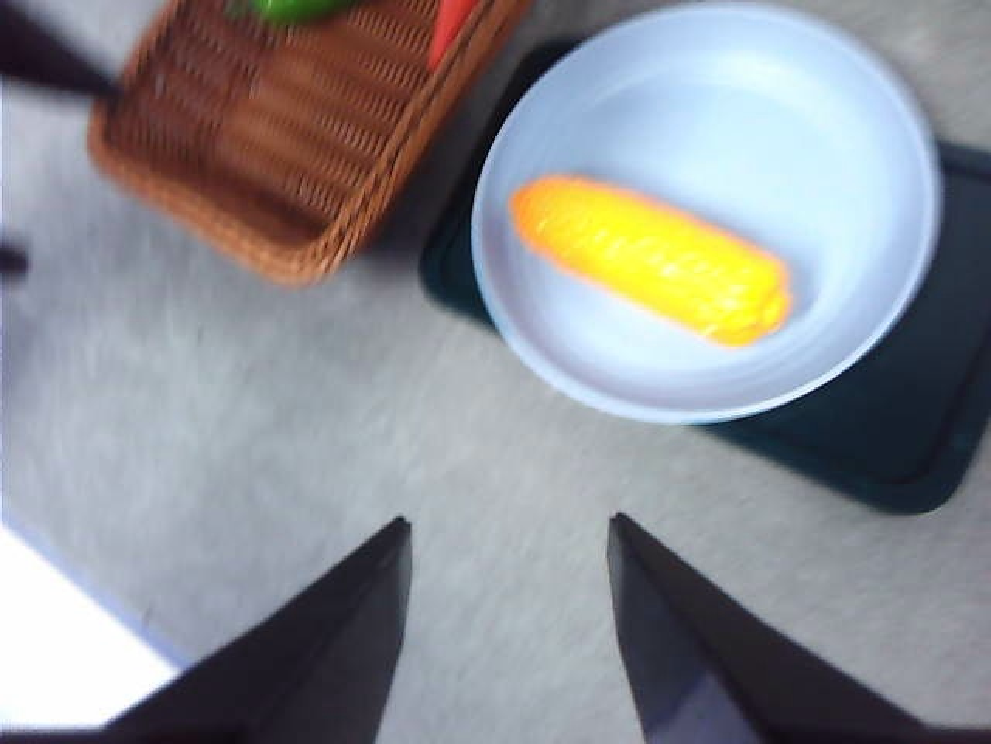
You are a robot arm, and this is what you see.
> Horizontally in the image, which side of the corn is the gripper on?
Left.
> To reach the plate at x=748, y=115 in this image, which way should the black tray at x=892, y=430 go vertically?
Up.
> To bring the red-orange carrot to the corn, should the robot move it toward the left or the right side of the image?
Right.
> Straight-line distance from the fingertips of the gripper to the basket at x=276, y=138: greater than 8 inches? Reply YES or NO.
YES.
> Say right or left: which way should the plate at x=748, y=115 move to be centred horizontally in this photo?
Left.
> Left or right: which lateral move takes the gripper away from the black tray at x=892, y=430?
Left.
